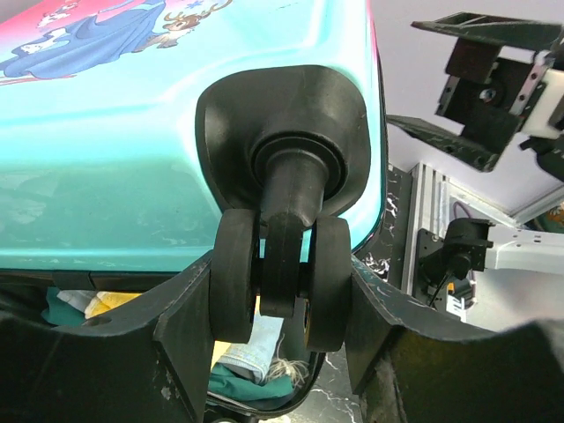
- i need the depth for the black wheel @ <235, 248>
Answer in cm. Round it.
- Close to 12 cm.
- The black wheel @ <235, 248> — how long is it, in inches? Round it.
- Around 2 in, longest side.
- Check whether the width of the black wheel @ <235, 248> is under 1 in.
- Yes
